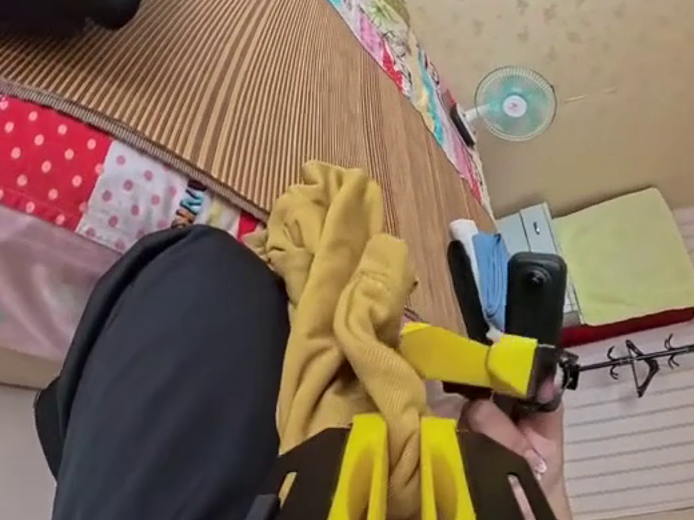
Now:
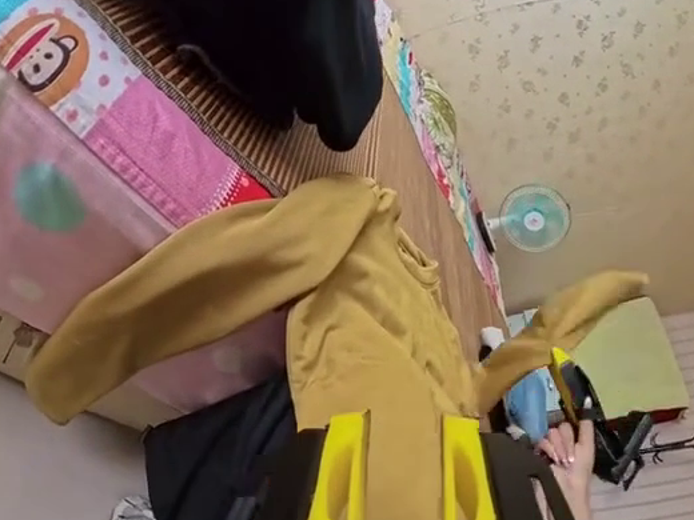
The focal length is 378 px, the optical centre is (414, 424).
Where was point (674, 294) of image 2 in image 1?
[684, 185]
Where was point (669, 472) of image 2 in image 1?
[685, 377]
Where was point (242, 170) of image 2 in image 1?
[8, 91]
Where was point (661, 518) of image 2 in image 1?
[679, 426]
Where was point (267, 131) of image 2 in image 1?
[59, 39]
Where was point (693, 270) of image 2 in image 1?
out of view
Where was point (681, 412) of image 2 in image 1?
out of view
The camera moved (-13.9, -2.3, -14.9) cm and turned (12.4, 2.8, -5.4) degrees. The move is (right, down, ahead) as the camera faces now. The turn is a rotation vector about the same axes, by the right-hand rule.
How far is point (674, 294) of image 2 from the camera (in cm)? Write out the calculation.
Match in image 1: (684, 185)
Lens distortion: too large to triangulate
Estimated depth ≈ 278.1 cm
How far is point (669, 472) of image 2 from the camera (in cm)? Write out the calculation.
Match in image 1: (685, 377)
Lens distortion: too large to triangulate
Estimated depth ≈ 267.9 cm
